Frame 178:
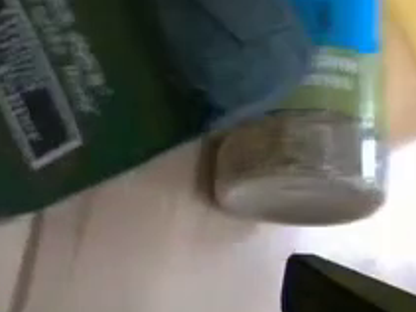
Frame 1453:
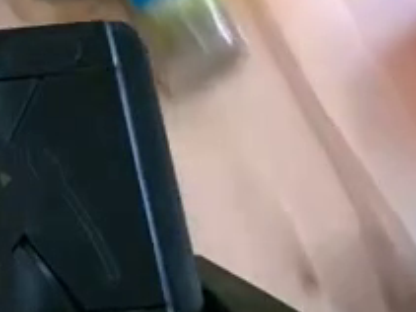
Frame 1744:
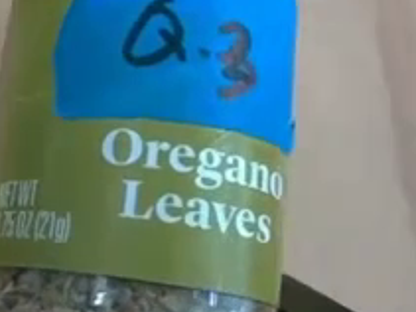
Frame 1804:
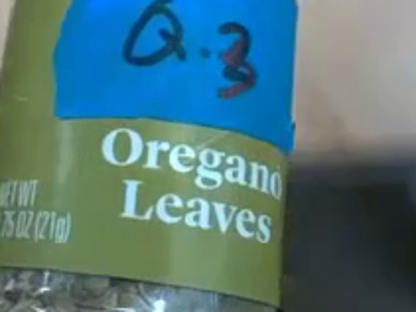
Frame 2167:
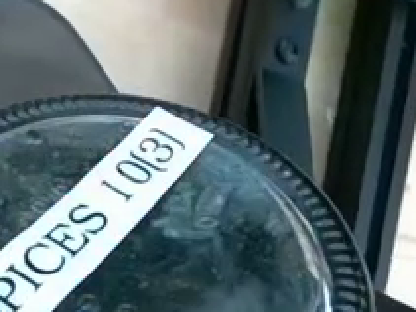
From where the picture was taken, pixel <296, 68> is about 22.8 cm away.
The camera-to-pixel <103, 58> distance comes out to 22.6 cm.
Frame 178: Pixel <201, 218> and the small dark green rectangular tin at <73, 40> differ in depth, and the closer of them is the small dark green rectangular tin at <73, 40>.
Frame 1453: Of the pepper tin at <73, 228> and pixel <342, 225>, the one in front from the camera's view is the pepper tin at <73, 228>.
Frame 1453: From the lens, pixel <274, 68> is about 37.5 cm away.
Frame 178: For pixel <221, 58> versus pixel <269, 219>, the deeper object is pixel <269, 219>.
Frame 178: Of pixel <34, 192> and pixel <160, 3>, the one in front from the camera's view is pixel <160, 3>.
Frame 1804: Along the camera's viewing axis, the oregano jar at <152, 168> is 7.9 cm out.
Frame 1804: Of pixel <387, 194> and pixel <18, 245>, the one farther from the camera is pixel <387, 194>.
